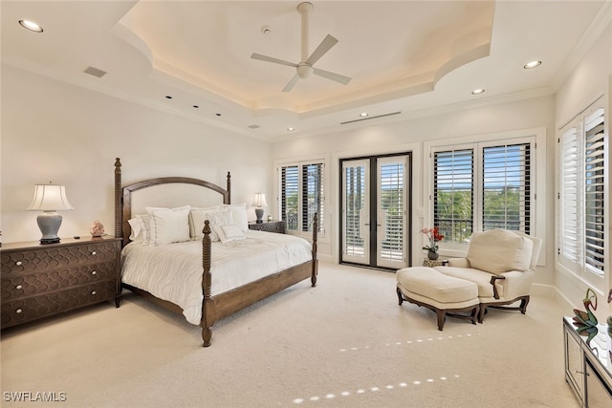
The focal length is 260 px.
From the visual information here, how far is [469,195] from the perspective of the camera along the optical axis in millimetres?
4129

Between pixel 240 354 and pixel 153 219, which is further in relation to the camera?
pixel 153 219

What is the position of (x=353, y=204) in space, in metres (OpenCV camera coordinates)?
(1.00, 0.00, 5.43)

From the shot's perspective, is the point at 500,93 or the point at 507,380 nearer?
the point at 507,380

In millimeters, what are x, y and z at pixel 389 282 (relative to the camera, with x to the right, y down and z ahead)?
(1403, 1315, 4312)

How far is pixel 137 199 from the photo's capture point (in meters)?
3.94

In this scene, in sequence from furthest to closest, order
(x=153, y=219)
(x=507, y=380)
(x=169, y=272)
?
(x=153, y=219), (x=169, y=272), (x=507, y=380)

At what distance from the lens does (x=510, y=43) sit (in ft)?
8.39

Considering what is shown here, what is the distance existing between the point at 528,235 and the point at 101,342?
517 cm

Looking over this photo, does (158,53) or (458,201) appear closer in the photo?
(158,53)

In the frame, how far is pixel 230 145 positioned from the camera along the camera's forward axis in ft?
18.0

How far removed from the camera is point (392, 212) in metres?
4.94

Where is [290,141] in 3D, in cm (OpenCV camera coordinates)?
(-38, -151, 623)

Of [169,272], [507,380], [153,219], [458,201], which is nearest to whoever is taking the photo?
[507,380]

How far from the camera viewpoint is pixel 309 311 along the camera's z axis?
10.5 ft

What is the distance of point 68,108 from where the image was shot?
3.31 meters

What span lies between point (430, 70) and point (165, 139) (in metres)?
4.29

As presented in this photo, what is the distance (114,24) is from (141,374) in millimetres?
3035

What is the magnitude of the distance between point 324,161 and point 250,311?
11.7ft

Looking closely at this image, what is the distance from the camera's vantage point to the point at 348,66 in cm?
360

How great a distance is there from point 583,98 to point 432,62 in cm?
165

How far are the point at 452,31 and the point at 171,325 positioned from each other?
14.7ft

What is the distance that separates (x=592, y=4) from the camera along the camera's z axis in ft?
6.75
